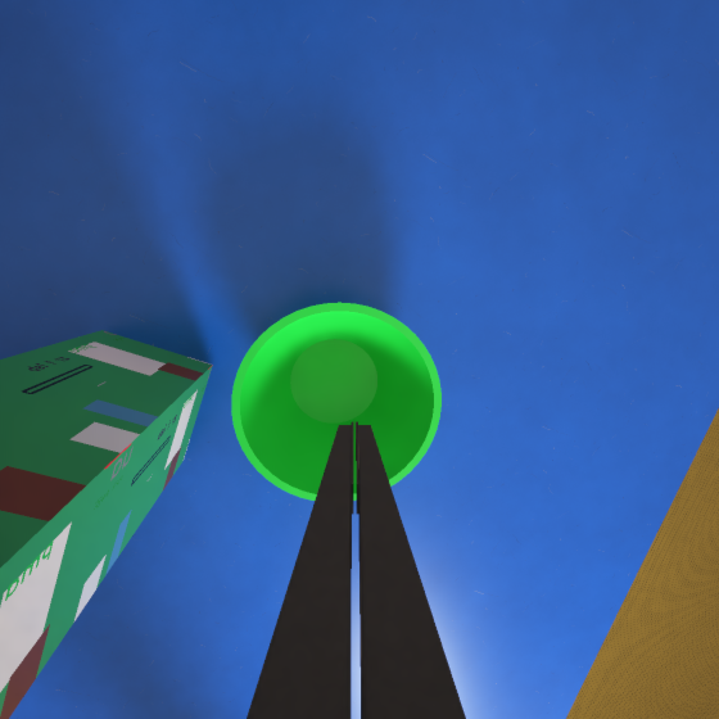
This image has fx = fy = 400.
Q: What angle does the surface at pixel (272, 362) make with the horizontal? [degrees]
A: around 63 degrees
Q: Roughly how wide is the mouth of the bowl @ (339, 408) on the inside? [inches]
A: around 4.4 inches
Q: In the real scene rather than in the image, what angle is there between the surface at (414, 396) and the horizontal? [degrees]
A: around 67 degrees
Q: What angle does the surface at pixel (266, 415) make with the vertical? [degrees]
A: around 26 degrees
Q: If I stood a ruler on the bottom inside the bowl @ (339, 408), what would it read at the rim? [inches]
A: around 2.1 inches
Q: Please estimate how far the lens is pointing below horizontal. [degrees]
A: around 76 degrees
